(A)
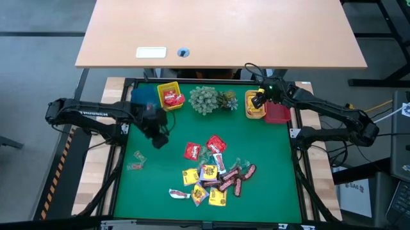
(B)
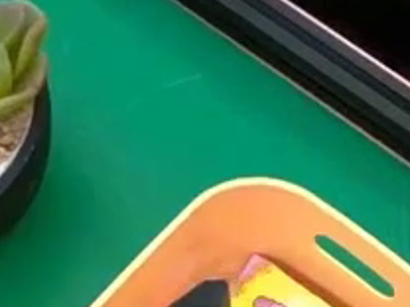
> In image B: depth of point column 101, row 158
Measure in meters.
approximately 0.281 m
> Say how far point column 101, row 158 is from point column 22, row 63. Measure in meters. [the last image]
approximately 0.076 m
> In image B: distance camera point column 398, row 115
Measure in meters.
approximately 0.281 m
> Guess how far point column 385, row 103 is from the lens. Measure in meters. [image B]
approximately 0.285 m
